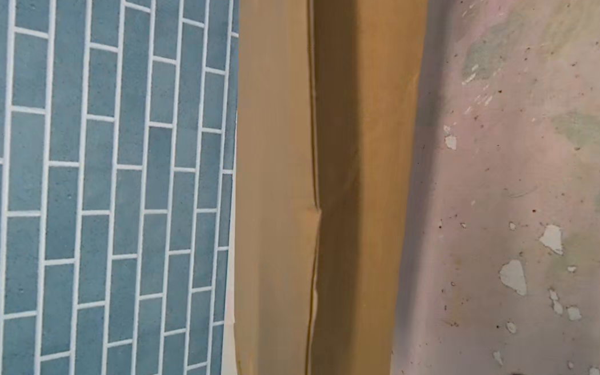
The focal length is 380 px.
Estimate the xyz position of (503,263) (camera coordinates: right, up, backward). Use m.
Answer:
(0.141, -0.049, -0.263)

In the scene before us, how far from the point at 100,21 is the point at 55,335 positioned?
1.349 feet

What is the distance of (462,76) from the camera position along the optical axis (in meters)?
0.29

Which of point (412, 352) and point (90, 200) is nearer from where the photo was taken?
point (412, 352)

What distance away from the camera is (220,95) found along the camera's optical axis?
2.121 feet

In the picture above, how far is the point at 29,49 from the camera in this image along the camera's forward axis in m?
0.50

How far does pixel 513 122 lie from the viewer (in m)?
0.26

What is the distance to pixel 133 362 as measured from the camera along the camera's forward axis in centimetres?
61.7

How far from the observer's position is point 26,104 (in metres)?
0.50

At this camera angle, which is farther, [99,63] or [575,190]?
[99,63]

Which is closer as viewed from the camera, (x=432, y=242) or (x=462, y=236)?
(x=462, y=236)

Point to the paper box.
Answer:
(369, 95)

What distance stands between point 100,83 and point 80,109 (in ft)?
0.14

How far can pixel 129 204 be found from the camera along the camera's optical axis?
0.58 metres

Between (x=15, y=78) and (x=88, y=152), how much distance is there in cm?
11.8

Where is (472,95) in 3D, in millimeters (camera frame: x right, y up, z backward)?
(129, 64, -282)

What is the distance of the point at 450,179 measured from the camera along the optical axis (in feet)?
0.98

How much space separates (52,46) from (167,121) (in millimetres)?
171
